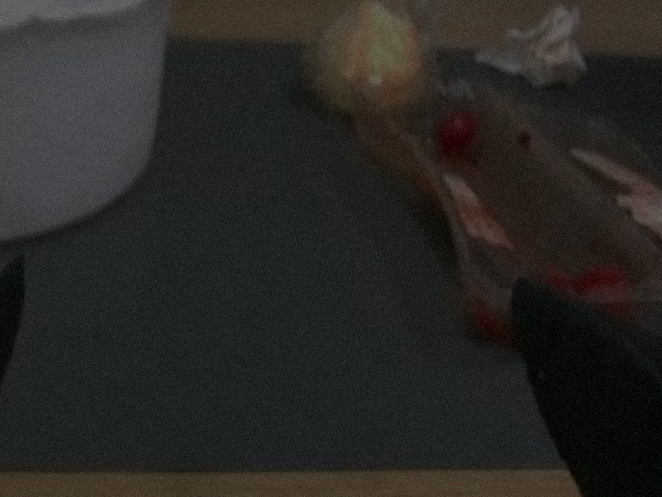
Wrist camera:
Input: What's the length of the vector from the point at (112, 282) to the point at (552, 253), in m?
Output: 0.226 m
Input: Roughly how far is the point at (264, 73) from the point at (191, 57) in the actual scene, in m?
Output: 0.062 m
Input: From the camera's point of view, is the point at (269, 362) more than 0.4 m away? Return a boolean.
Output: false
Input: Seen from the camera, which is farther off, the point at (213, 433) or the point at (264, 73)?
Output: the point at (264, 73)
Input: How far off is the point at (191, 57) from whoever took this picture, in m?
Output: 0.517 m
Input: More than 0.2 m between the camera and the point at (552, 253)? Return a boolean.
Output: true
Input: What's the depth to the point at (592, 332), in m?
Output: 0.104 m
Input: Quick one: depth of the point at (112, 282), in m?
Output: 0.294 m
